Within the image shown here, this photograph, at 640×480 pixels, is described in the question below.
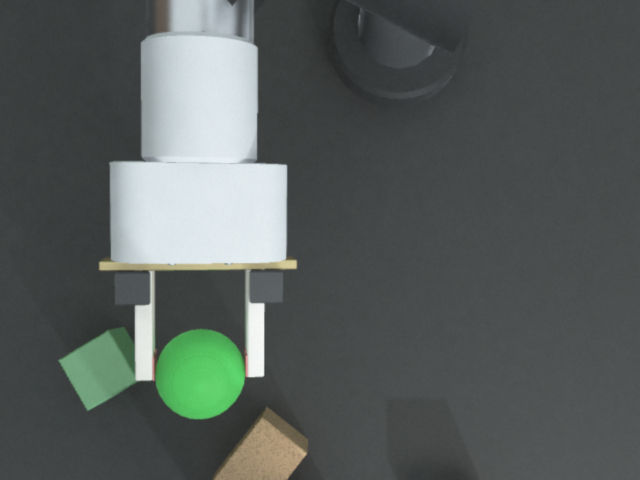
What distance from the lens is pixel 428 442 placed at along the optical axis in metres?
0.58

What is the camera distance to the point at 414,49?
0.52 meters

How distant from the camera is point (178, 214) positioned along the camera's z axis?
0.42m

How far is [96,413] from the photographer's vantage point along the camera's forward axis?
1.898 ft

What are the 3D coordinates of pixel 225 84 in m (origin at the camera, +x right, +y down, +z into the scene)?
(-0.055, -0.090, 0.411)

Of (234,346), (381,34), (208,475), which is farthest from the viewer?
(208,475)

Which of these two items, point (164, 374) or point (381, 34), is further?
point (381, 34)

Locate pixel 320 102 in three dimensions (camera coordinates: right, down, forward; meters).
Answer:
(0.000, -0.116, 0.596)

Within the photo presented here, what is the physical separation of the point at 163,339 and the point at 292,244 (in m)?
0.13

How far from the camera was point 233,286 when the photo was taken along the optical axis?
1.921 feet

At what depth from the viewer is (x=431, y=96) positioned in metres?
0.59

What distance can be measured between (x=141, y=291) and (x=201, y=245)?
47 millimetres

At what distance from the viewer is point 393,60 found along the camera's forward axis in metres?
0.55

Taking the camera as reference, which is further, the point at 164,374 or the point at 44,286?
the point at 44,286

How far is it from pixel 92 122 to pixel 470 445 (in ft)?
1.35

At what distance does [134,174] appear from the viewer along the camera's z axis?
415 millimetres

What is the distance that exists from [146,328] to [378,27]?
0.851 ft

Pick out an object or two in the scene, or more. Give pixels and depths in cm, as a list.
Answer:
- ball (200,374): 42.8 cm
